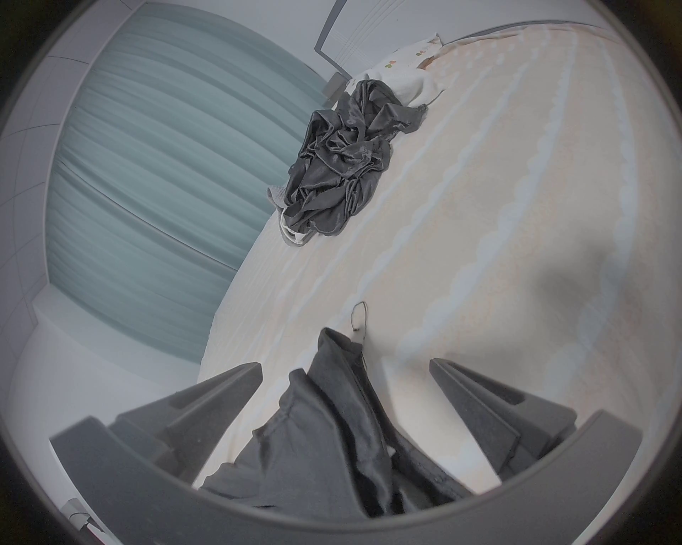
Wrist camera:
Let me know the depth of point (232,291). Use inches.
40.3
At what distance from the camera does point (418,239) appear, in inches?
6.1
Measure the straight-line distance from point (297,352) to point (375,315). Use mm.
121
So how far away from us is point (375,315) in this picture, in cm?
15.5
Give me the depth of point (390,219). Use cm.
19.8
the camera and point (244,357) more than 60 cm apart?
no
